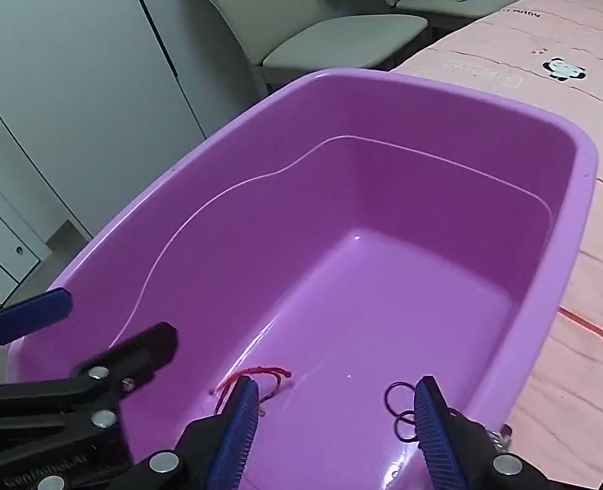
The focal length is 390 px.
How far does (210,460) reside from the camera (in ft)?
0.26

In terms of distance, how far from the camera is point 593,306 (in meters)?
0.30

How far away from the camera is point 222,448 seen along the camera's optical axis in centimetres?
8.3

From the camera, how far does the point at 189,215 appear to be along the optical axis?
289mm

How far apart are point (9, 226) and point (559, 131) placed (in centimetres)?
186.1

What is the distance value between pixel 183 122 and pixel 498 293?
1.16m

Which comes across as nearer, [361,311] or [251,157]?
[251,157]

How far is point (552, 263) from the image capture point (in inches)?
5.73

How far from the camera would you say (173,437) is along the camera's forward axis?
1.043 ft

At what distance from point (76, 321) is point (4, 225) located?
5.294ft

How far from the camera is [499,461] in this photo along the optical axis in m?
0.07

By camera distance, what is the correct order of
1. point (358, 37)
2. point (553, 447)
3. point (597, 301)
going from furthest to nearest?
point (358, 37) → point (597, 301) → point (553, 447)

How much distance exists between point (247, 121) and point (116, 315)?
0.18 metres

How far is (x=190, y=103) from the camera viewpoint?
1.21 metres

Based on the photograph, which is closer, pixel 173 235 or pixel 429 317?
pixel 173 235

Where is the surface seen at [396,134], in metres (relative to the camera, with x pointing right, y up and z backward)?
(0.080, 0.097, -0.325)

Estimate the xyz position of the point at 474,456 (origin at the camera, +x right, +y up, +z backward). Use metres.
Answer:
(0.039, -0.048, -0.074)

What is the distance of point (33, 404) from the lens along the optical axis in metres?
0.10

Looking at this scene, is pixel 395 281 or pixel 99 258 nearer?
pixel 99 258

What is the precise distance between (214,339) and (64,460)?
253mm

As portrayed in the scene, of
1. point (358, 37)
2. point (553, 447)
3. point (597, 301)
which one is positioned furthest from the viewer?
point (358, 37)

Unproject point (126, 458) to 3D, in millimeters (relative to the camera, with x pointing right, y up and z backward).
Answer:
(-55, -62, -97)

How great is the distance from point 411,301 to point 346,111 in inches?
7.35
